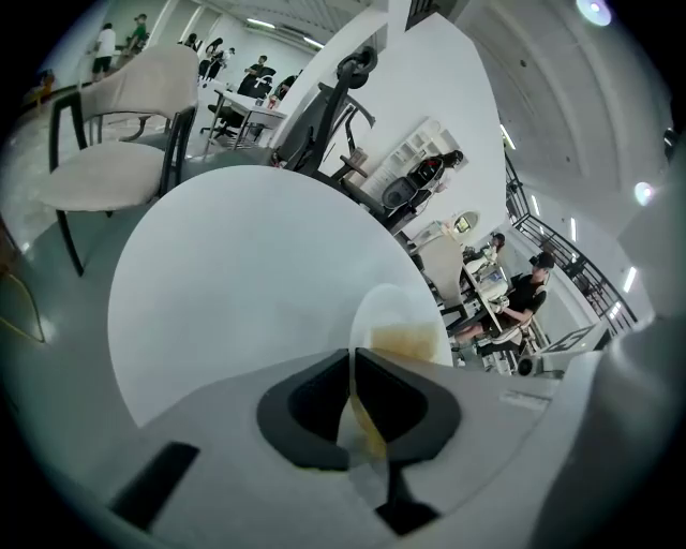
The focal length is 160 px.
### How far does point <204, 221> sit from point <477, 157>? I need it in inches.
around 133.5 in

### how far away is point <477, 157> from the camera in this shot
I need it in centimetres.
around 188.3 cm

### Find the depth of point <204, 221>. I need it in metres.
around 0.122 m

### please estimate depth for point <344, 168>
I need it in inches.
around 40.0 in

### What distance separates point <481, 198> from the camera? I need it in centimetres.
around 233.5 cm

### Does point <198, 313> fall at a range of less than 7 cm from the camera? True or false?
false

